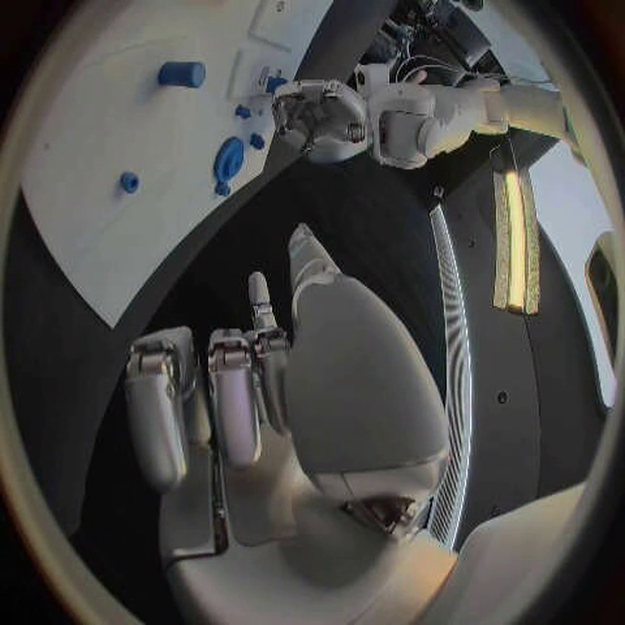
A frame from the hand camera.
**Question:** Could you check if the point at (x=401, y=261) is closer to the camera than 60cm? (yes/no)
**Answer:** No.

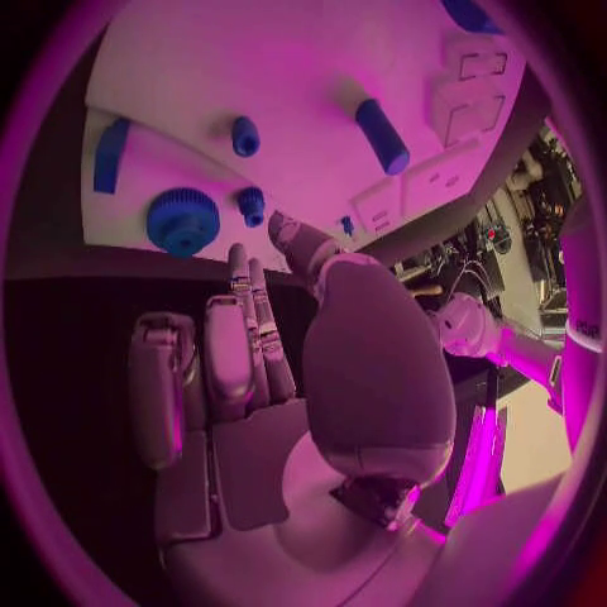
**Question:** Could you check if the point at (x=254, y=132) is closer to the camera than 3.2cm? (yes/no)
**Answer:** No.

